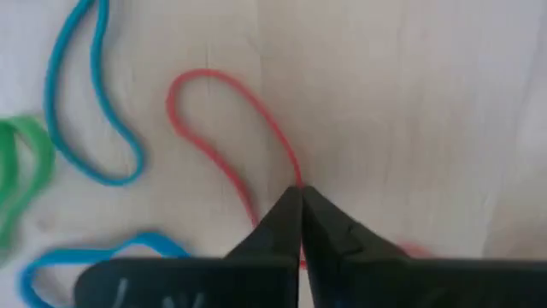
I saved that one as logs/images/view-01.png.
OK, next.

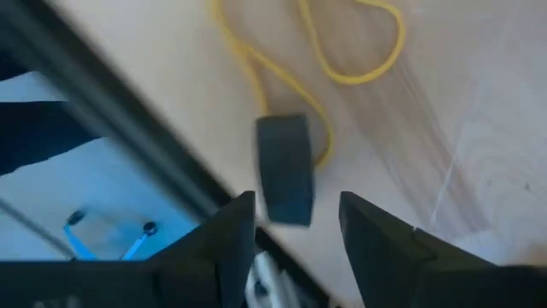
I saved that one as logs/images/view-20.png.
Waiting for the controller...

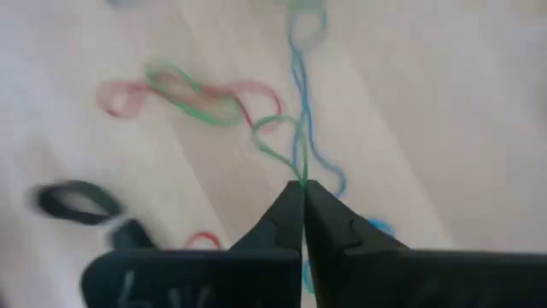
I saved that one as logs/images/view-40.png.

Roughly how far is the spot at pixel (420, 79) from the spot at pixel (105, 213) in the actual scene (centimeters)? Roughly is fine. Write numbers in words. twenty-five centimetres
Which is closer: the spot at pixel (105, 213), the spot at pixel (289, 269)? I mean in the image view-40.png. the spot at pixel (289, 269)
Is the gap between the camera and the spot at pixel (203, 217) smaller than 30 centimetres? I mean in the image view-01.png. yes
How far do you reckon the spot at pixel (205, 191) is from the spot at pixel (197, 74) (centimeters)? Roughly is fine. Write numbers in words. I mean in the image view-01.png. four centimetres
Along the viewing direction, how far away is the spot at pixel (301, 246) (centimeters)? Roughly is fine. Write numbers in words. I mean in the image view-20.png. fifteen centimetres
